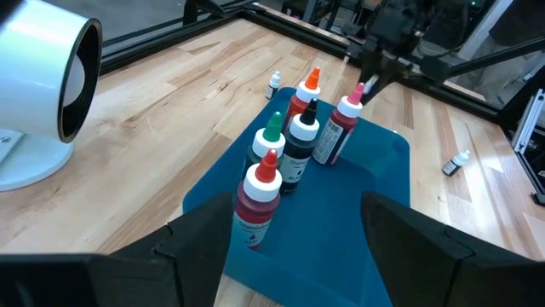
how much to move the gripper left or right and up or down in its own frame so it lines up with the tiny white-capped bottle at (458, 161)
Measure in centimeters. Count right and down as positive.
(28.7, 10.4)

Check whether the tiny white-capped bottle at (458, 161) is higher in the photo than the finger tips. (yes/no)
yes

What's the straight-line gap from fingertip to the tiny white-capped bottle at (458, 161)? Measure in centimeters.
44.0

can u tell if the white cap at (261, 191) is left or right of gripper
left

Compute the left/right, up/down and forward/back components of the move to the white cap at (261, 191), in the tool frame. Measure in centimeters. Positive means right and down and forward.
(-1.9, 3.5, 7.8)

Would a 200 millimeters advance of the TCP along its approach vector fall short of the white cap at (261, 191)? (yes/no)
no

